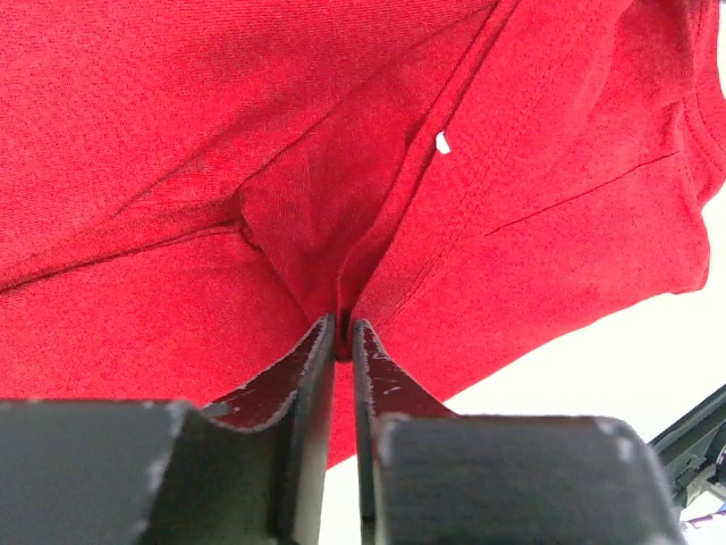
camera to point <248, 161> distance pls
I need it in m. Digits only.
0.135

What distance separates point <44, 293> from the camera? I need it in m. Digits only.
0.129

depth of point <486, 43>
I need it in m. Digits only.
0.155

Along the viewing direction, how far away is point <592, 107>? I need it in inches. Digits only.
7.4

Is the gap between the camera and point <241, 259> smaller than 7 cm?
No

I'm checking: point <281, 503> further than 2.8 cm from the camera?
Yes

